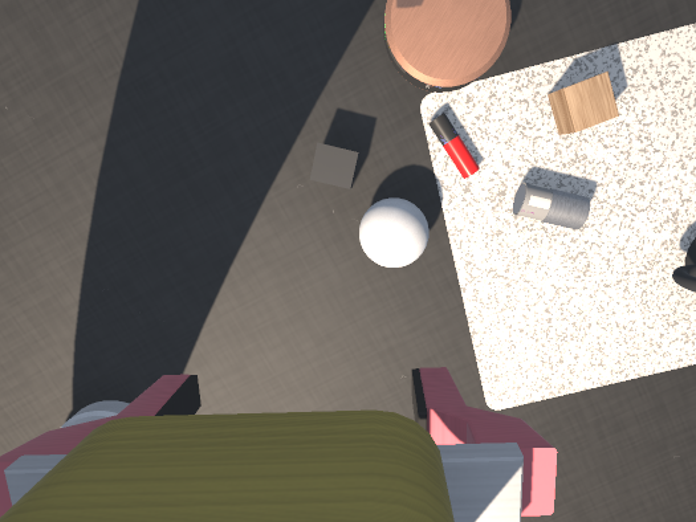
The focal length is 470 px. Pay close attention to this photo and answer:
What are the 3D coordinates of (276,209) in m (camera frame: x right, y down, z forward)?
(-0.056, -0.040, 0.380)

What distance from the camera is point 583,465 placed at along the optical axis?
1.349 feet

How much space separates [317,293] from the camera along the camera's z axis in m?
0.392

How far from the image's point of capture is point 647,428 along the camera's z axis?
0.401m

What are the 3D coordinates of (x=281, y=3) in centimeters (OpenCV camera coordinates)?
(-4.8, -18.7, 35.0)

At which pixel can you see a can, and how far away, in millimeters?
(446, 20), 313 millimeters

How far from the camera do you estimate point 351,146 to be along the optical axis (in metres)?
0.367

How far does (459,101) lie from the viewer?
35.6 centimetres

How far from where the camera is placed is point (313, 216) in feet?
1.246

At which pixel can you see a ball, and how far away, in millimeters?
[394,232], 327 millimeters

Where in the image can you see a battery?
[454, 145]

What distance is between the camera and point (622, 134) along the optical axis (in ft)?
1.161

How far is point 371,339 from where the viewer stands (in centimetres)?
39.8

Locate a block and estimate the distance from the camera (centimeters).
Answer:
[334, 166], 33.6 centimeters

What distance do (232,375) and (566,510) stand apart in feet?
1.070
